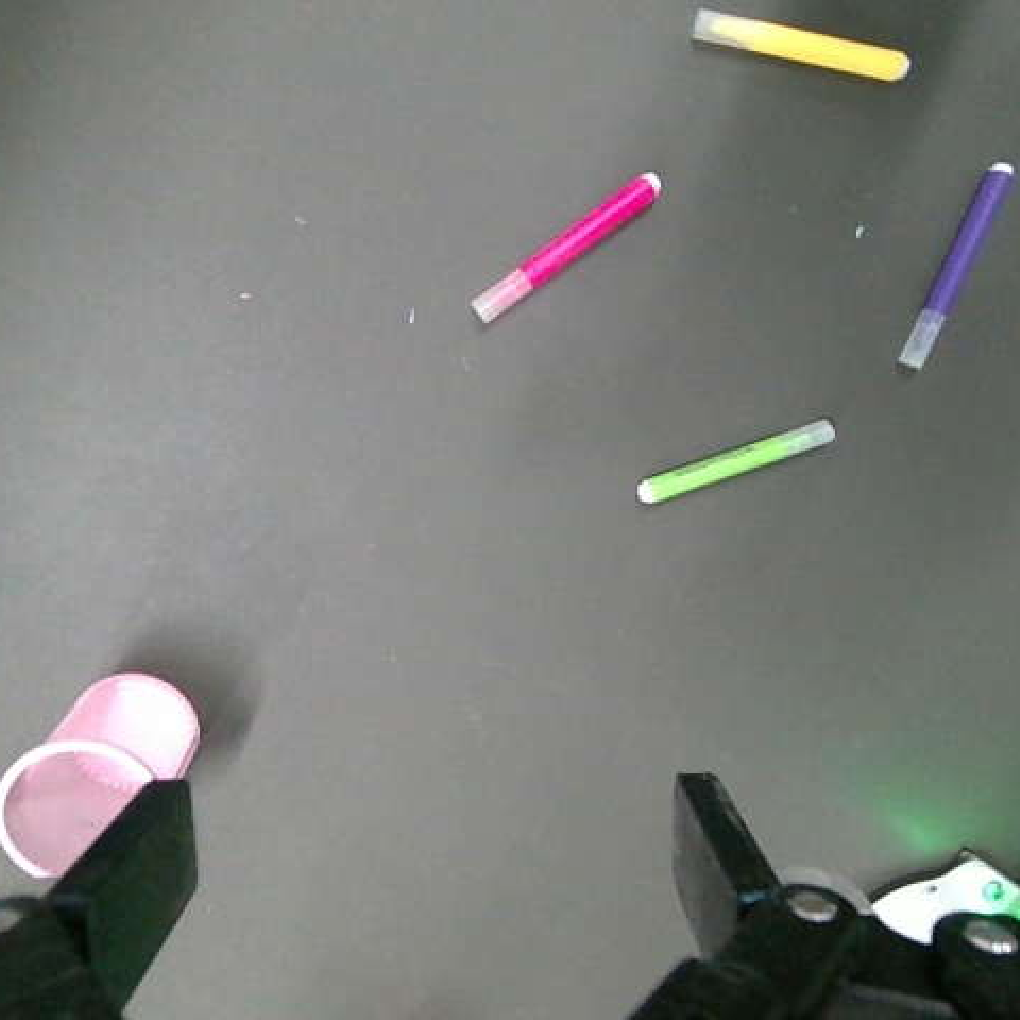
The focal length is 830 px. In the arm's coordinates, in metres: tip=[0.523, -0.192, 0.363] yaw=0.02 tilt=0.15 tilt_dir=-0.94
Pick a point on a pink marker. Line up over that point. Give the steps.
Pink marker: pixel (636, 196)
Spot straight below the gripper: (422, 498)
Error right in the image ≈ 0.133 m
Error up in the image ≈ 0.177 m
Image right, in the arm's axes = (cos(yaw), sin(yaw)) = (cos(0.02), sin(0.02)) = (1.000, 0.020)
Image up, in the arm's axes = (-sin(yaw), cos(yaw)) = (-0.020, 1.000)
Move = error right × image right + error up × image up = 0.133 × (1.000, 0.020) + 0.177 × (-0.020, 1.000) = (0.129, 0.180) m
New position = tip + move = (0.523, -0.192) + (0.129, 0.180) = (0.652, -0.012) m
Distance to move = √(0.129² + 0.180²) = 0.221 m
Lined up already (within 0.02 m)? 0.221 ≥ 0.02, so no
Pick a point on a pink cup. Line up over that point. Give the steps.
Pink cup: pixel (130, 732)
Spot straight below the gripper: (422, 498)
Error right in the image ≈ -0.178 m
Error up in the image ≈ -0.123 m
Image right, in the arm's axes = (cos(yaw), sin(yaw)) = (cos(0.02), sin(0.02)) = (1.000, 0.020)
Image up, in the arm's axes = (-sin(yaw), cos(yaw)) = (-0.020, 1.000)
Move = error right × image right + error up × image up = -0.178 × (1.000, 0.020) + (-0.123) × (-0.020, 1.000) = (-0.176, -0.127) m
New position = tip + move = (0.523, -0.192) + (-0.176, -0.127) = (0.347, -0.319) m
Distance to move = √((-0.176)² + (-0.127)²) = 0.217 m
Lined up already (within 0.02 m)? 0.217 ≥ 0.02, so no
